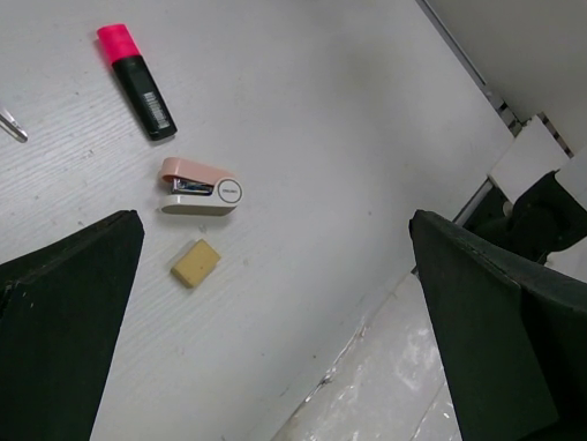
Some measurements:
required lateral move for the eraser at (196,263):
left
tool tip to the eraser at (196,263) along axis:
80 millimetres
